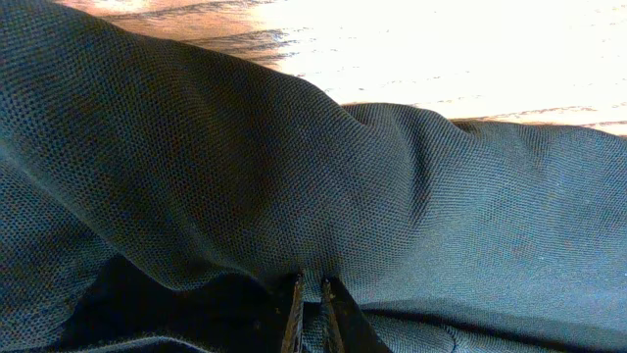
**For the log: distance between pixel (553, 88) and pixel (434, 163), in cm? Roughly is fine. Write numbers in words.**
Seven centimetres.

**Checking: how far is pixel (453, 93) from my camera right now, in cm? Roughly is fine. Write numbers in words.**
Twelve centimetres.

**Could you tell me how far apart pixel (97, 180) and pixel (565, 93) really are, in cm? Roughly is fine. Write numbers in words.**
Sixteen centimetres.

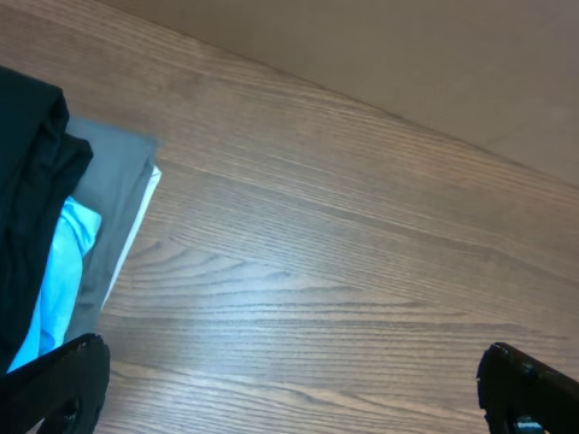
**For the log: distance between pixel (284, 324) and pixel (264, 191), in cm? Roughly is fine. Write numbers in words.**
Sixteen centimetres.

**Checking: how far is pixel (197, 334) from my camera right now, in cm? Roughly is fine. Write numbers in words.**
Forty-one centimetres.

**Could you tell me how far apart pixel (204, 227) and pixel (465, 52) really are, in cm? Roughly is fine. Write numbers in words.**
Thirty-four centimetres.

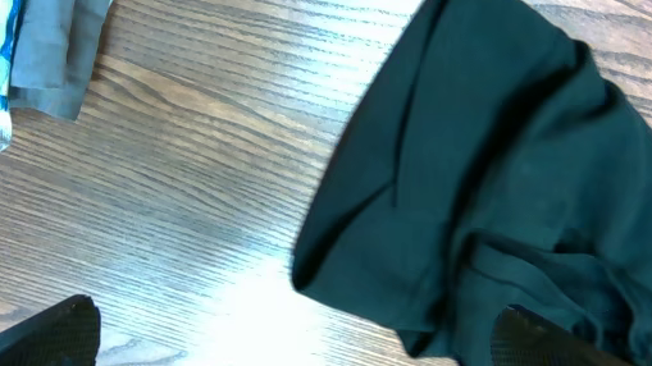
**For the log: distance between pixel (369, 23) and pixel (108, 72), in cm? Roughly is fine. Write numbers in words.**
Fourteen centimetres.

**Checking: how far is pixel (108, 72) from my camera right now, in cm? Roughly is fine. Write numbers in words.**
Twenty-one centimetres.

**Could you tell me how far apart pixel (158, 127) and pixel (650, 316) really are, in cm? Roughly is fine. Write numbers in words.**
Thirty-three centimetres.

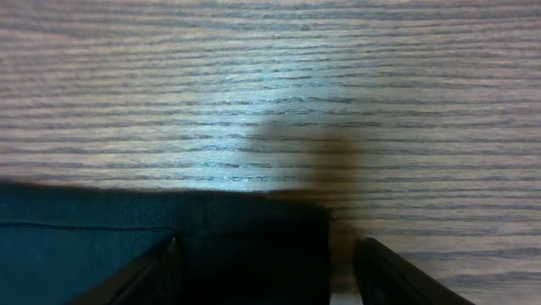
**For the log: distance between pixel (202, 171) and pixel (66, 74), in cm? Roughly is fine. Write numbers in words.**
Seven centimetres.

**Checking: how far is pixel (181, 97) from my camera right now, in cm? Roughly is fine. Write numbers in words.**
Ten centimetres.

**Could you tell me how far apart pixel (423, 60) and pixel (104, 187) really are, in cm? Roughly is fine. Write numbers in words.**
Thirteen centimetres.

